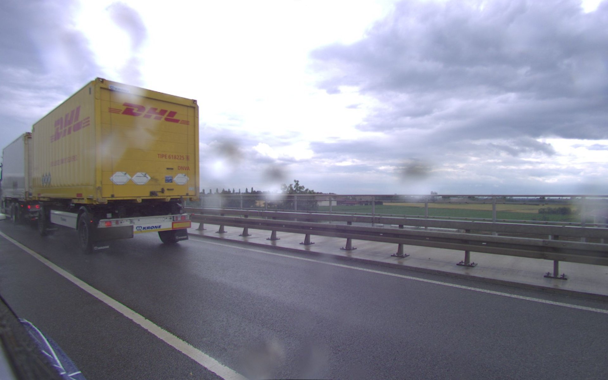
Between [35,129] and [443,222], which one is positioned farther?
[35,129]

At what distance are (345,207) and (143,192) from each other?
13.0 m

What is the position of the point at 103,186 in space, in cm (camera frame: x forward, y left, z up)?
(663, 411, 5)

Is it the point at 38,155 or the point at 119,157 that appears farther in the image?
the point at 38,155

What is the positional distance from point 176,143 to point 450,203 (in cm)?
756

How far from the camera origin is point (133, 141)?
18.4 ft

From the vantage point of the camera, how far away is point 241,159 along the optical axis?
7.49m

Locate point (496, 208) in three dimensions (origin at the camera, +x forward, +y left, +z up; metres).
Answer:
(8.47, -5.28, -0.51)

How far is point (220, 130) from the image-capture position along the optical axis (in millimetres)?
7069

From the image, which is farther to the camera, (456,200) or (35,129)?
(35,129)

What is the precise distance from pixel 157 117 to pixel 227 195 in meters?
2.25

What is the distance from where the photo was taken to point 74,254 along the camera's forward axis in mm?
7806

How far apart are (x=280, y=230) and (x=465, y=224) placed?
468cm

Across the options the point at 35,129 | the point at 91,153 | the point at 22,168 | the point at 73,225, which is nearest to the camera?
the point at 91,153

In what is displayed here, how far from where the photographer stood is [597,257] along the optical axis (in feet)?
15.1

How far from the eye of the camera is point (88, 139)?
7.13 meters

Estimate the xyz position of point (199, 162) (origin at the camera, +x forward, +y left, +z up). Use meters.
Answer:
(6.65, 2.10, 0.54)

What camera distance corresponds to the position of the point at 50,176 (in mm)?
9735

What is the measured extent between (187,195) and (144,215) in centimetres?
90

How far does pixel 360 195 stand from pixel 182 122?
22.1 ft

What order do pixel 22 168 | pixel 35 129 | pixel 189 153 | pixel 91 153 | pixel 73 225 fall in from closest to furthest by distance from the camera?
pixel 189 153
pixel 91 153
pixel 73 225
pixel 35 129
pixel 22 168

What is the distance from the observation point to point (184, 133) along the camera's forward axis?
21.0 ft

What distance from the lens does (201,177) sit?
6.69 meters
